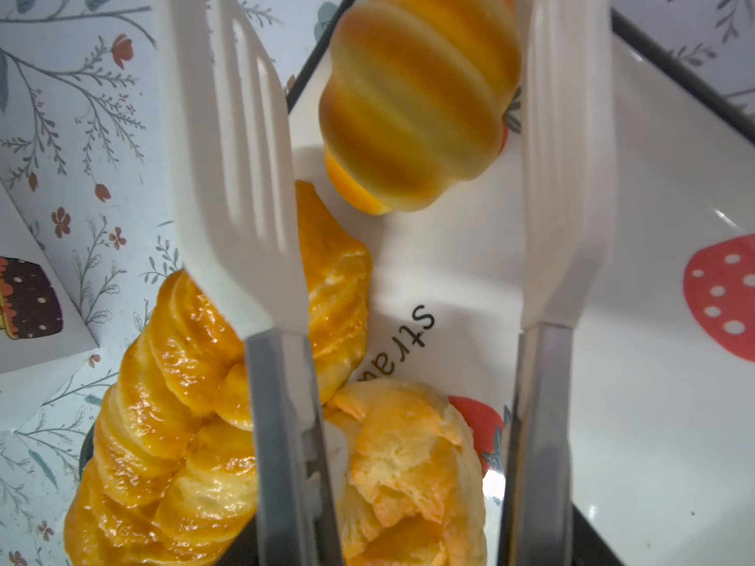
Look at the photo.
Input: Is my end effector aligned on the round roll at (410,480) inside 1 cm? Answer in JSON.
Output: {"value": false}
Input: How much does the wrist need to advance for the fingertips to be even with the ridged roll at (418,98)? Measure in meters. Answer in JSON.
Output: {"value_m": 0.06}
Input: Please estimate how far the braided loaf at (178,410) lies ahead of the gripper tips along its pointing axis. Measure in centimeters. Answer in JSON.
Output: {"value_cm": 6}
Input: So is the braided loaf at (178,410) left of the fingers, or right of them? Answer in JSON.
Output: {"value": "left"}
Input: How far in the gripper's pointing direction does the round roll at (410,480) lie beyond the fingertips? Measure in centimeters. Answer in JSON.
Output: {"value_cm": 2}
